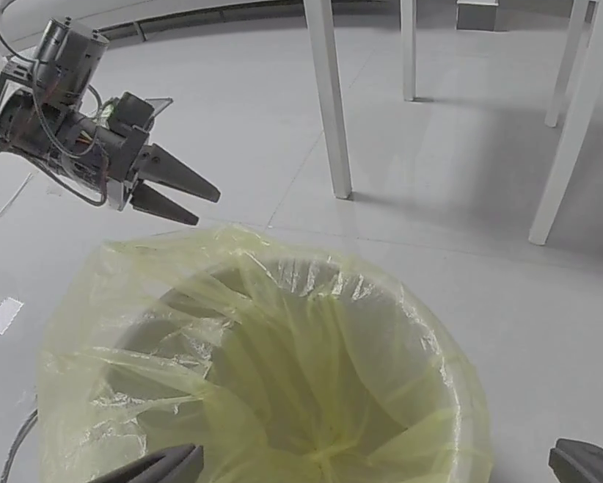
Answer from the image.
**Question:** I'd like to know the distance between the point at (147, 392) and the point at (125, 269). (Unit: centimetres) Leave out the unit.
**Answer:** 9.3

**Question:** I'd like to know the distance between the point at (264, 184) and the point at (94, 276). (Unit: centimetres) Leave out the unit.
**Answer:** 48.2

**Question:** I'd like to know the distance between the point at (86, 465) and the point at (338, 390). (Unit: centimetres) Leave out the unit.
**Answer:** 19.2

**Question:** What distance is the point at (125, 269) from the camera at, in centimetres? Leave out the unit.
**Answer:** 27.4

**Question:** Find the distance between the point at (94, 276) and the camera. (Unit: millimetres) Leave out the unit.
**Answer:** 274

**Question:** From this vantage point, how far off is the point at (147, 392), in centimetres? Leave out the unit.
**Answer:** 22.4

